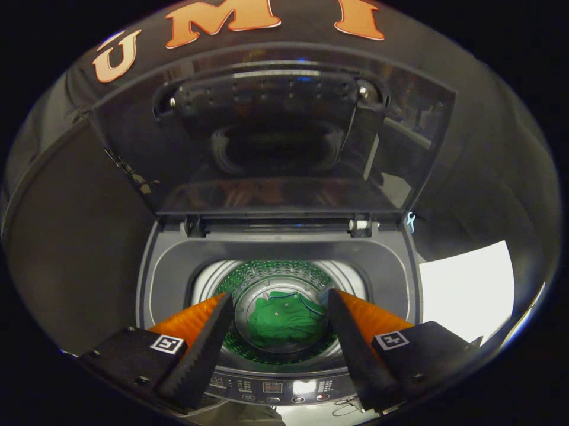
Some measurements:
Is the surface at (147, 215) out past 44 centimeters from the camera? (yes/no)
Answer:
No
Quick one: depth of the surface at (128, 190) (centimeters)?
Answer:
20.7 centimeters
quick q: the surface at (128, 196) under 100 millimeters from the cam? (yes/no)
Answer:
No
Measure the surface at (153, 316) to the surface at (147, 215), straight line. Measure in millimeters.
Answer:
180 millimeters
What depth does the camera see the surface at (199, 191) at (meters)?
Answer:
0.232 meters
